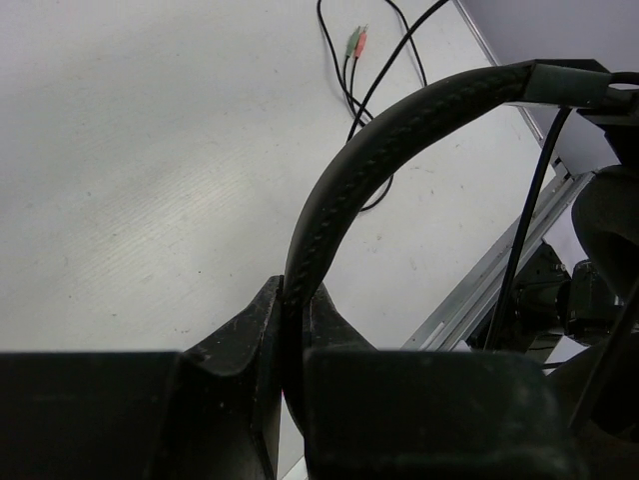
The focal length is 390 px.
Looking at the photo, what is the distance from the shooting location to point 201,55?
376mm

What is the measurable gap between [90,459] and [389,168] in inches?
3.62

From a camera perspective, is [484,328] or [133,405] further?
[484,328]

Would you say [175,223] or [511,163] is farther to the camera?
[511,163]

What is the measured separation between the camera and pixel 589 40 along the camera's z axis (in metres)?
0.528

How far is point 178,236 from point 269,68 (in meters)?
0.200

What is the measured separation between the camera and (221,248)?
1.162 ft

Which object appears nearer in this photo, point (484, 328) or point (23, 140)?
point (23, 140)

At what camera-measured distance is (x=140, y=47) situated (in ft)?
1.153

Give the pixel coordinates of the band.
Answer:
(399, 130)

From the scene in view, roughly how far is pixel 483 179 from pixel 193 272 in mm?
388

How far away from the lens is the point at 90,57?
33.2 centimetres

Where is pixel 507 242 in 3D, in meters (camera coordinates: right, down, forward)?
(0.258, -0.002, 0.515)

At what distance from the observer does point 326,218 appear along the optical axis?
4.19 inches

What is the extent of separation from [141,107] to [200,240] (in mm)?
128

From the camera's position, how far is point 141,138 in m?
0.340

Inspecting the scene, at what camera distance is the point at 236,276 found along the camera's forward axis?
0.355m

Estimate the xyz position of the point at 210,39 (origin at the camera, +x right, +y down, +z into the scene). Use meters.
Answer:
(-0.100, -0.200, 0.382)
